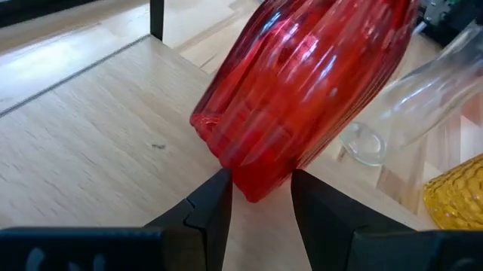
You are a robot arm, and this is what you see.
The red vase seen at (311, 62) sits 54 millimetres from the gripper's fingertips.
